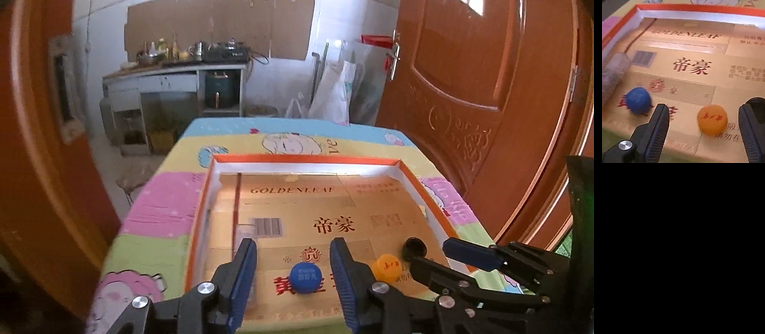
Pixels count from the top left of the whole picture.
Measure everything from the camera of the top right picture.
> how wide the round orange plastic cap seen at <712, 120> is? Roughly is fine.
30 millimeters.
